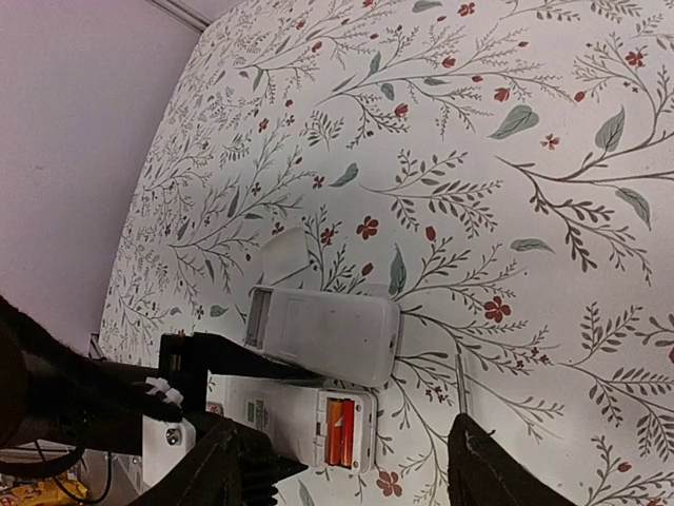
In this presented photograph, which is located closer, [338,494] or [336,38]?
[338,494]

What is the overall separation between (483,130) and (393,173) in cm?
6.9

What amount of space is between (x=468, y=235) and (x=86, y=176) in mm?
695

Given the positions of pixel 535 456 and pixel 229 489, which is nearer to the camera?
pixel 229 489

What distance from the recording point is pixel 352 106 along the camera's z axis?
11.29 inches

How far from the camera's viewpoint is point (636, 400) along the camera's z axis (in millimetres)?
120

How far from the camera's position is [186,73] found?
0.621 meters

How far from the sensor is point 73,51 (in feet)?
1.641

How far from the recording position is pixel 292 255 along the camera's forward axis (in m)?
0.286

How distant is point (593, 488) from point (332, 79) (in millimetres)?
365

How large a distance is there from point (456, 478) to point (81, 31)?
856 mm

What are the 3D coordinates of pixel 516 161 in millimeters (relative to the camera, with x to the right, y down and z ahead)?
(104, -52, 189)

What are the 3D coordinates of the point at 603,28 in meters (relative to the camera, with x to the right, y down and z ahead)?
(0.176, -0.148, 0.161)

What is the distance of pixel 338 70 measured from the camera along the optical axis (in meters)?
0.312

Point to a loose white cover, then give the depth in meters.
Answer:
(285, 254), 0.290 meters

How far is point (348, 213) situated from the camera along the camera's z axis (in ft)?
0.852

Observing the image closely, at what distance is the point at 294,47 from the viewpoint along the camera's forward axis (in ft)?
1.236

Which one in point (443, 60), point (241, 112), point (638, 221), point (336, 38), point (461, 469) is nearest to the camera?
point (461, 469)

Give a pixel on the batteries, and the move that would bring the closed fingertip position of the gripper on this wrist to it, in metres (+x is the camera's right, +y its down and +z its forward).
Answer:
(339, 432), offset (-0.001, 0.059, 0.109)
